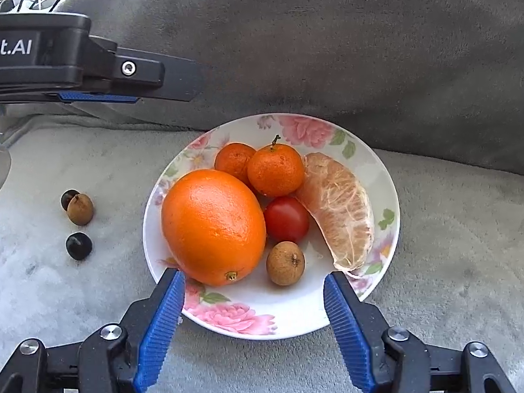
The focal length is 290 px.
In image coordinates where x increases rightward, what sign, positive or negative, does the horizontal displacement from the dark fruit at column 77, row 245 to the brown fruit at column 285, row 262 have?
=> positive
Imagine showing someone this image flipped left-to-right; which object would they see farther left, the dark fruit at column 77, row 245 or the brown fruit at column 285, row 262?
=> the brown fruit
